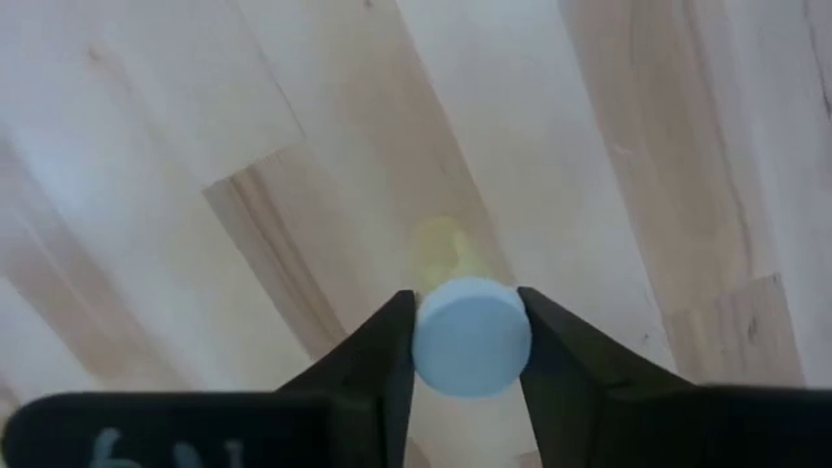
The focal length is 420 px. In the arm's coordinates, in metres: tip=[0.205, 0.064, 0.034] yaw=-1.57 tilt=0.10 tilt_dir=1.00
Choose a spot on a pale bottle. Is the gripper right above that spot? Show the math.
Pale bottle: at (471, 334)
Spot straight below the gripper: (460, 307)
Error right in the picture ≈ 0.002 m
Error up in the picture ≈ 0.006 m (measured in the arm's xy plane; from this camera angle, the point appears below the landing spot)
Picture right, in the arm's axes = (cos(yaw), sin(yaw)) = (cos(-1.57), sin(-1.57)) = (0.001, -1.000)
Picture up, in the arm's axes = (-sin(yaw), cos(yaw)) = (1.000, 0.001)
Move = error right × picture right + error up × picture up = 0.002 × (0.001, -1.000) + 0.006 × (1.000, 0.001) = (0.006, -0.002) m
Target = tip + move = (0.205, 0.064) + (0.006, -0.002) = (0.211, 0.062) m
Distance to move = √(0.006² + (-0.002)²) = 0.006 m
Lined up (within 0.02 m)? 0.006 < 0.02, so yes
